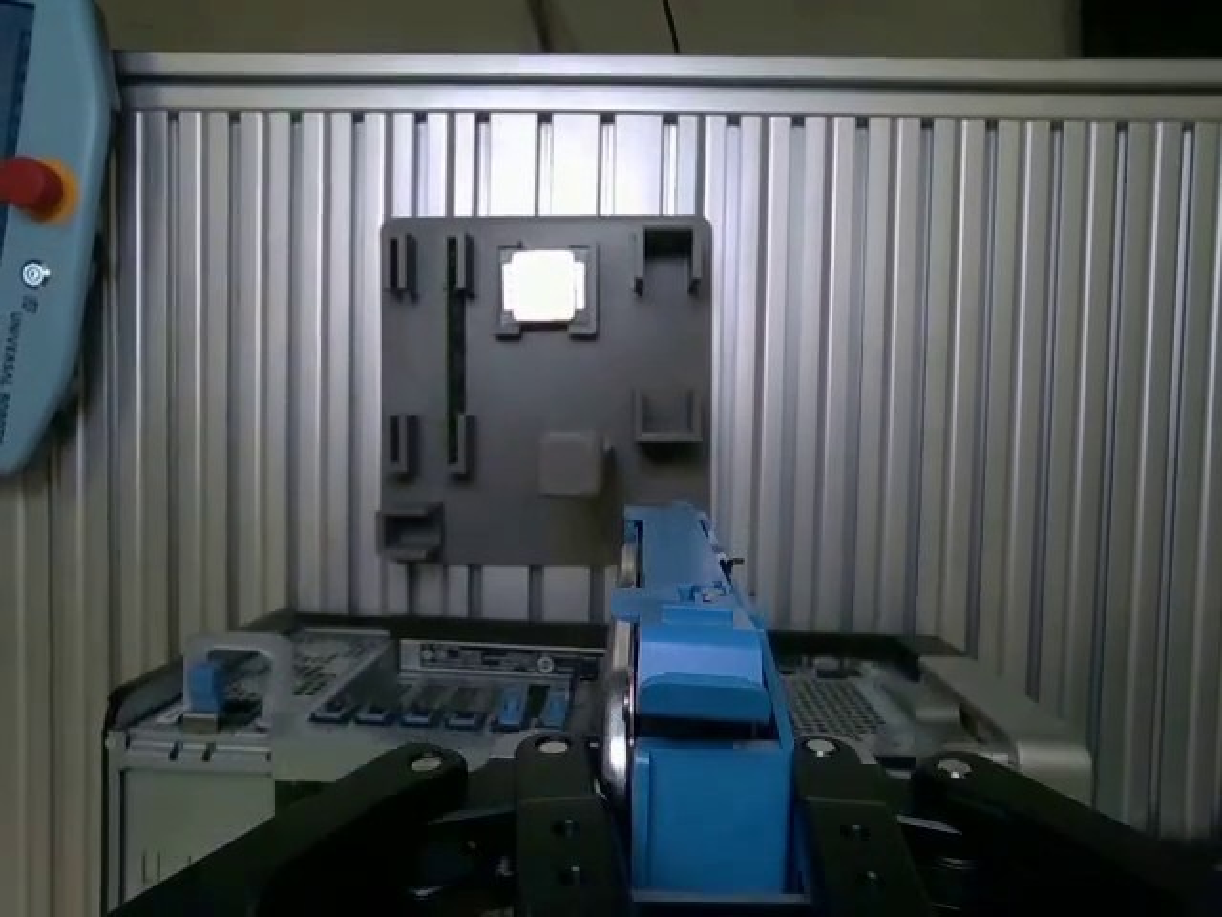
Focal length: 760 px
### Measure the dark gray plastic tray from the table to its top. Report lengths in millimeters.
141

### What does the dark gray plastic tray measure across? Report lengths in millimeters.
202

